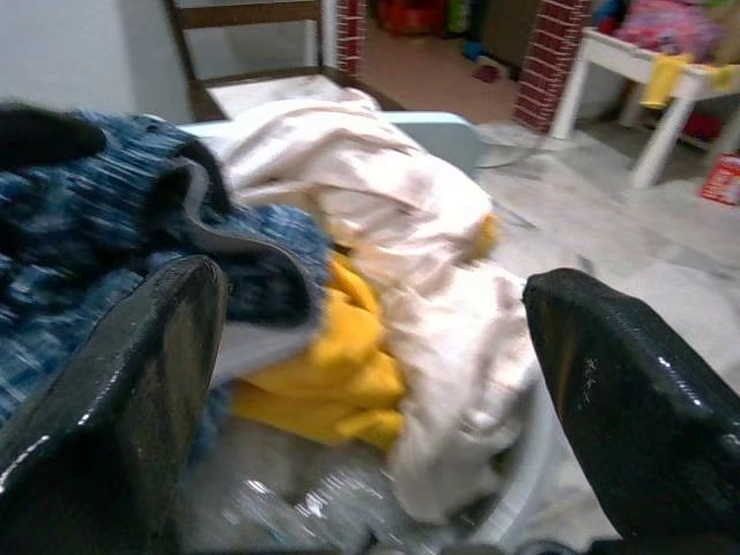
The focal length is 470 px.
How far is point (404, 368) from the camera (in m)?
0.296
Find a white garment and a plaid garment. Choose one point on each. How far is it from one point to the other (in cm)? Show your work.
White garment: at (407, 213), depth ≈ 34.3 cm
Plaid garment: at (88, 224), depth ≈ 24.7 cm
Gap in the image plane ≈ 17.8 cm
Depth gap = 34.3 - 24.7 = 9.6 cm
Straight-line distance = √(gap in the image plane² + depth gap²) = √(17.8² + 9.6²) = 20.2 cm
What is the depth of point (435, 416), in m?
0.265
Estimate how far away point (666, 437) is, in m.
0.061
